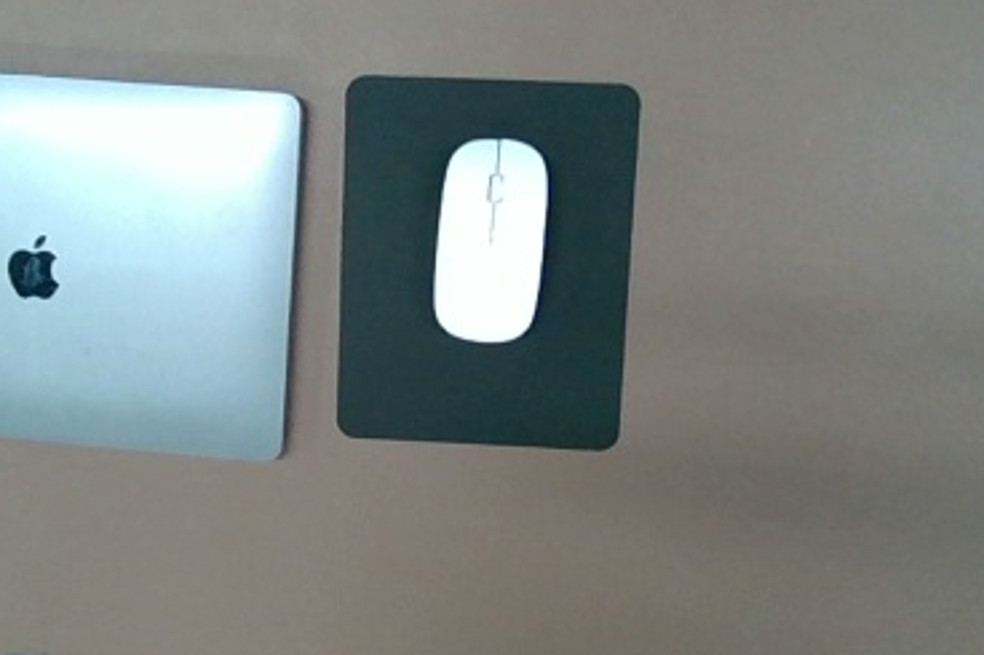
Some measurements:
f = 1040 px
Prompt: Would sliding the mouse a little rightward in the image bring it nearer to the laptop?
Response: No.

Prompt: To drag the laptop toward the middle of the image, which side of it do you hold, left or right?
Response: Right.

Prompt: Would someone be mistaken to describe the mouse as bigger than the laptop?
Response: Yes.

